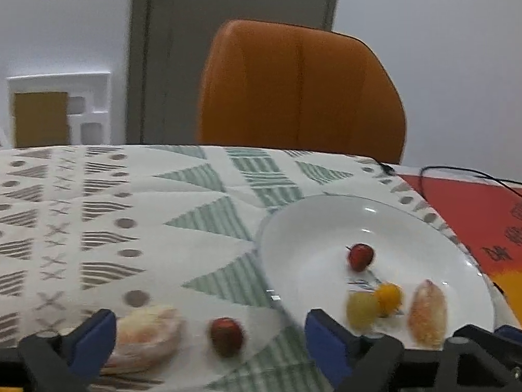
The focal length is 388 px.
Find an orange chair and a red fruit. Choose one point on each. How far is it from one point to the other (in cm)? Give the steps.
Orange chair: pixel (300, 90), depth: about 76.0 cm
Red fruit: pixel (227, 337), depth: about 23.8 cm
Offset in the image plane: about 39.0 cm
Depth offset = 76.0 - 23.8 = 52.2 cm
Straight-line distance = sqrt(offset in the image plane^2 + depth offset^2) = sqrt(39.0^2 + 52.2^2) = 65.2 cm
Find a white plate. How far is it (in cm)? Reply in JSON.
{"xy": [300, 241], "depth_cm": 32.4}
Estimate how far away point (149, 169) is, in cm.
43.5
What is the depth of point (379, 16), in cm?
121.8
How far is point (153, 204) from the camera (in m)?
0.376
